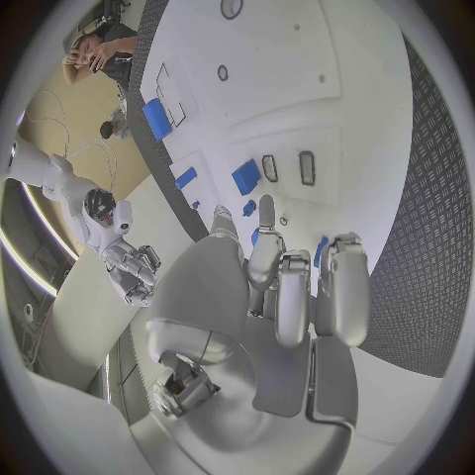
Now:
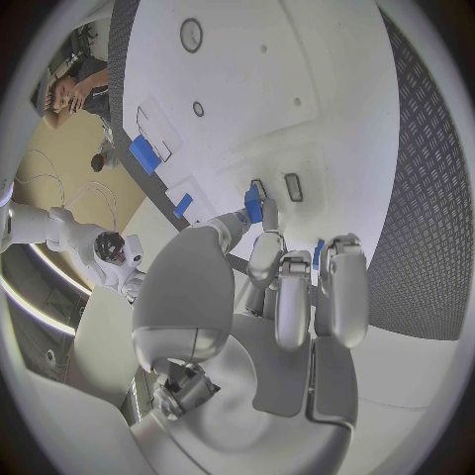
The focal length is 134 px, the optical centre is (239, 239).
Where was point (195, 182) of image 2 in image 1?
[203, 155]
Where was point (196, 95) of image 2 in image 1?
[223, 60]
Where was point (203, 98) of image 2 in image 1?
[229, 63]
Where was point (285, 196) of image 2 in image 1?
[296, 178]
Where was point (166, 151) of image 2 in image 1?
[180, 114]
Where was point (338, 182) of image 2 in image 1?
[353, 171]
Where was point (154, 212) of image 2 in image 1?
[155, 192]
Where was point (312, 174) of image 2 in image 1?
[327, 156]
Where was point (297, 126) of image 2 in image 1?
[318, 104]
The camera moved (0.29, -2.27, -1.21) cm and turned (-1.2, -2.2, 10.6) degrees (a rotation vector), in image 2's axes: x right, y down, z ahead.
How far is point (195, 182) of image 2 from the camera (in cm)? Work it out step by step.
Match in image 1: (203, 155)
Lens distortion: too large to triangulate
Depth: about 19.7 cm
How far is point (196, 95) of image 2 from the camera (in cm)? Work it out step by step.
Match in image 1: (223, 60)
Lens distortion: too large to triangulate
Depth: about 8.4 cm
